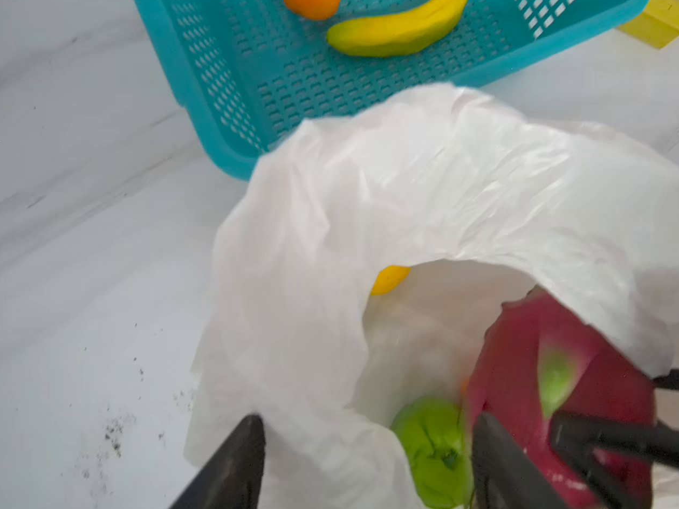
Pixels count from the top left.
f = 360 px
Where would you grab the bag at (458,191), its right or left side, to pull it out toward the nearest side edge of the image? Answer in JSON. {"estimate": "right"}
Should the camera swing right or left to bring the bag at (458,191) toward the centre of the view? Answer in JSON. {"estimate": "right"}
